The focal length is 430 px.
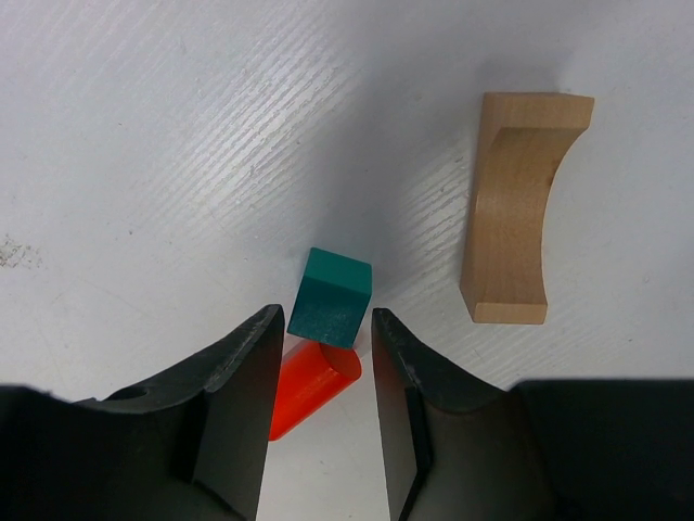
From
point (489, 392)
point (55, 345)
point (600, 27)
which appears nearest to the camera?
point (489, 392)

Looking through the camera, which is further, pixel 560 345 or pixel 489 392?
pixel 560 345

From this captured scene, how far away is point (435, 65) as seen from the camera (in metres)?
0.135

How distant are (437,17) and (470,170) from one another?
0.163 ft

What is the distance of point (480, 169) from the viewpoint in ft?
0.470

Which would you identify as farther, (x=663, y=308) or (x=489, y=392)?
(x=663, y=308)

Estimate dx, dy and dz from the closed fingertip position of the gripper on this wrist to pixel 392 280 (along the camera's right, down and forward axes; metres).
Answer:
(0.025, -0.012, 0.020)

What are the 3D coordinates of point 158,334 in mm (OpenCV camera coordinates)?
(-81, 30, 186)

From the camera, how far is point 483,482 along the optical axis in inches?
1.78

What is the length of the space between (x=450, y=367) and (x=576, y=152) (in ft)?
0.325

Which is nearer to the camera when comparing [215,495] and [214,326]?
[215,495]

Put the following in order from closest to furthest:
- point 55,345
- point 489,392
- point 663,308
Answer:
point 489,392, point 663,308, point 55,345

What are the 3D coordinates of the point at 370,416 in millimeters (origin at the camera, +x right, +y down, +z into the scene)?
(13, 70, 200)

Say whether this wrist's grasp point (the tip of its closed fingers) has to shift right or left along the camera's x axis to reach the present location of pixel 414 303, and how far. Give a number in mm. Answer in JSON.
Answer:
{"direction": "right", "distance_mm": 35}

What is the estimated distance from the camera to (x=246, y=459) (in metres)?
0.101

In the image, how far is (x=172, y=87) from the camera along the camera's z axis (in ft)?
0.466

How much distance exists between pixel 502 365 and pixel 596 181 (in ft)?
0.274

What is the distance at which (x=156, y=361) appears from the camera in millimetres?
192

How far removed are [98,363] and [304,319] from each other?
0.368ft

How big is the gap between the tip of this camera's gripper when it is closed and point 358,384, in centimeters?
5.7

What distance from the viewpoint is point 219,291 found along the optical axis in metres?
0.175

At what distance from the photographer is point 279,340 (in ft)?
0.487

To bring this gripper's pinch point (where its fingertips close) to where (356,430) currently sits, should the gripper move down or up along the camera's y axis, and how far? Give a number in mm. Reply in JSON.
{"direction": "down", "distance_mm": 62}

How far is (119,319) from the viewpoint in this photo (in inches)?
7.22

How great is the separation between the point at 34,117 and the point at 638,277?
0.232 meters

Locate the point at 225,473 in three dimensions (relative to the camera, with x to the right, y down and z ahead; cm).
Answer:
(-2.3, 4.1, 8.3)

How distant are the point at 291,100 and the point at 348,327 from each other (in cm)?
8.0
